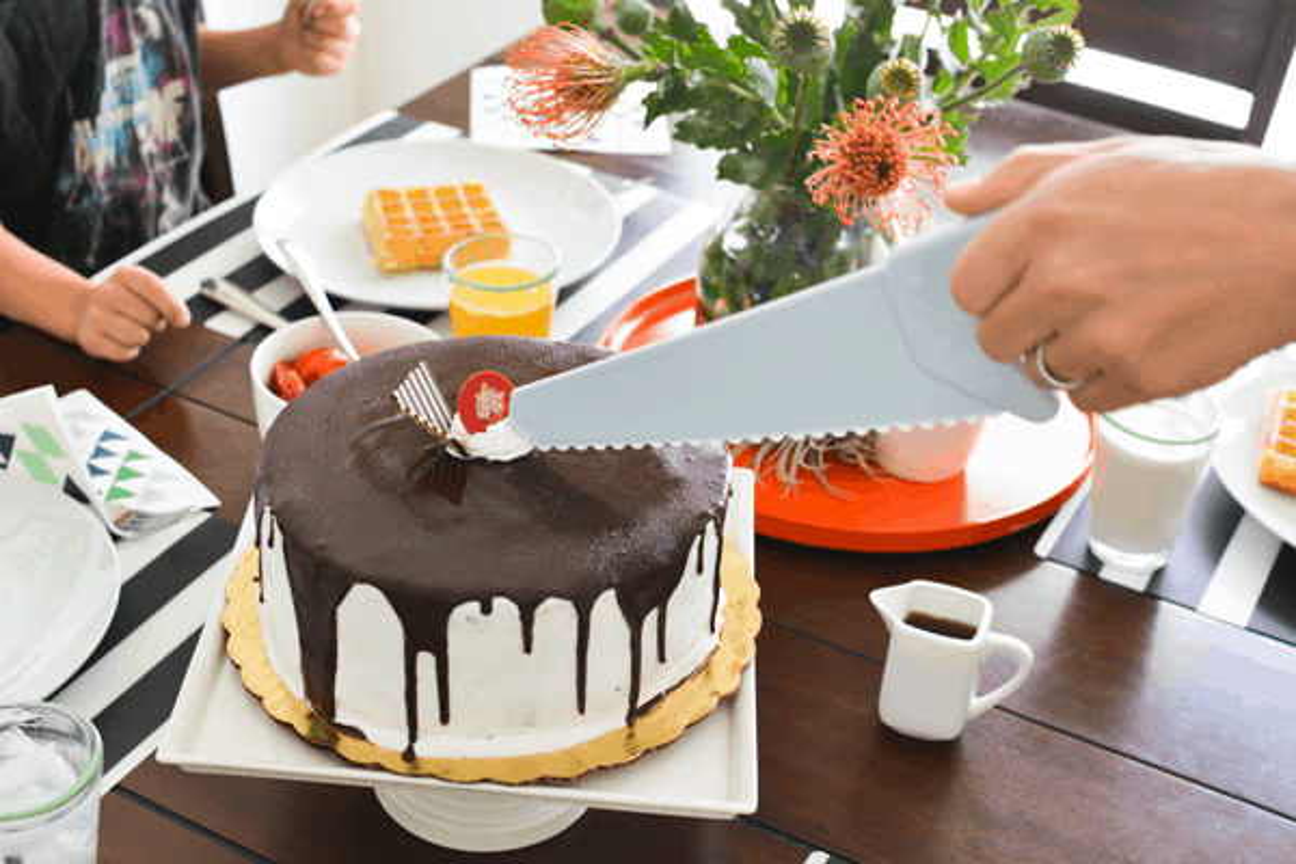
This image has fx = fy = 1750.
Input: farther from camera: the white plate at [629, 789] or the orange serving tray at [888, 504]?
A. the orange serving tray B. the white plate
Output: A
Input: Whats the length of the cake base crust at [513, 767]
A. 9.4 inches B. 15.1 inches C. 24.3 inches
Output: A
